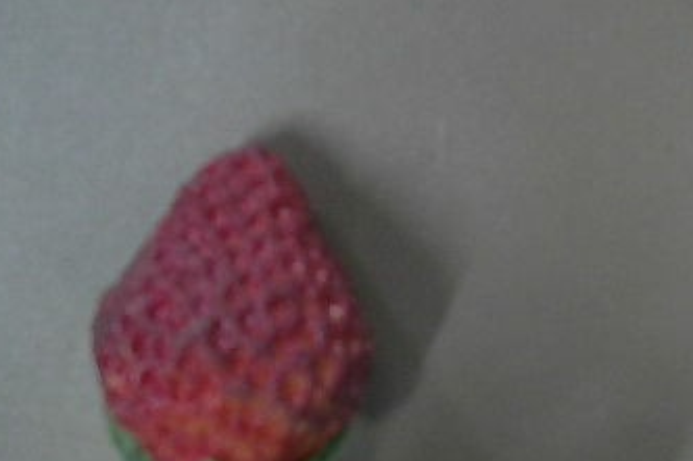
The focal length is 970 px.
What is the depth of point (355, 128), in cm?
11.4
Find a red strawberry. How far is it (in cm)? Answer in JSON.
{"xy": [228, 332], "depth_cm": 10.0}
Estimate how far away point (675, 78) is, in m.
0.11
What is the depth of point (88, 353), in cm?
13.2
